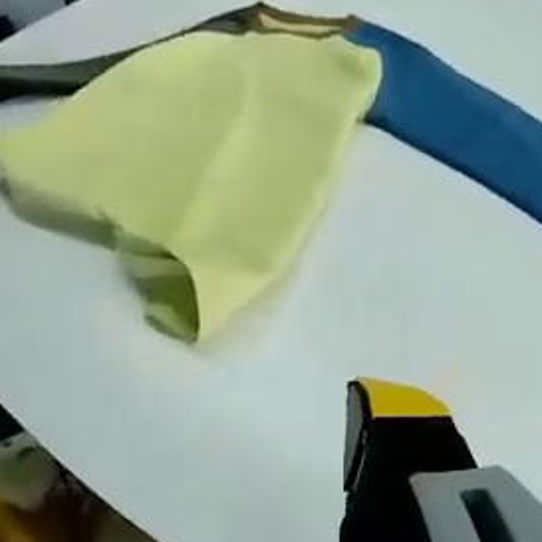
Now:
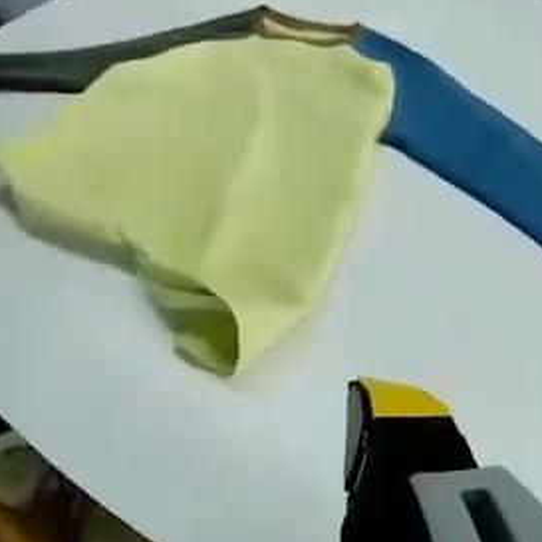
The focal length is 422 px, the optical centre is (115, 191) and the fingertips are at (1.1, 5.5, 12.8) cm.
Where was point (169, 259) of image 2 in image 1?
[143, 231]
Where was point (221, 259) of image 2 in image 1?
[194, 234]
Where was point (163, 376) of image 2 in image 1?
[134, 345]
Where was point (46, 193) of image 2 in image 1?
[37, 178]
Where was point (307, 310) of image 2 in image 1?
[276, 275]
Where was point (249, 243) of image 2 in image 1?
[222, 219]
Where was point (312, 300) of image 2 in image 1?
[282, 267]
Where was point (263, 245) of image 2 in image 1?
[236, 220]
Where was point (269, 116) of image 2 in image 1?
[252, 103]
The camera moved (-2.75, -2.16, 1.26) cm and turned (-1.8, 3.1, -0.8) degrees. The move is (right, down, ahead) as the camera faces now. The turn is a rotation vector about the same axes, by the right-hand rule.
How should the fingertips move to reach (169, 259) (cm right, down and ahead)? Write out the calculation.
In image 1: (143, 231)
Lens distortion: small
Corrected for the turn = (143, 231) rotated by (1.8, -3.1, 0.8) degrees = (120, 218)
Disparity in x = 120 - 169 = -49 px
Pixels from centre = 120 - 115 = 5 px
Depth = (focal length × move right - pixels from centre × move ahead) / disparity = (422 × (-2.75) - 5 × 1.26) / (-49) = (-1160.5 - 6.3) / (-49) = -1166.8 / (-49) = 23.8 cm
Right of the camera = (x - centre x) × depth / focal length = (169 - 115) × 23.8 / 422 = 3.0 cm
Down from the camera = (y - centre y) × depth / focal length = (259 - 191) × 23.8 / 422 = 3.8 cm
From the fingertips = (right, down, depth) - fingertips = (3.0, 3.8, 23.8) - (1.1, 5.5, 12.8) = (1.9, -1.7, 11.0) cm
Would the fingertips close on that exact spot? no
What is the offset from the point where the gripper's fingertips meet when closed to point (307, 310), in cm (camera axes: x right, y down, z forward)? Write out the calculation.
In image 1: (276, 275)
Lens distortion: too large to triangulate
Depth ≈ 19.2 cm
Right of the camera ≈ 9.7 cm
Down from the camera ≈ 6.0 cm
From the fingertips = (right, down, depth) - fingertips = (9.7, 6.0, 19.2) - (1.1, 5.5, 12.8) = (8.6, 0.5, 6.4) cm
Would the fingertips close on that exact spot? no
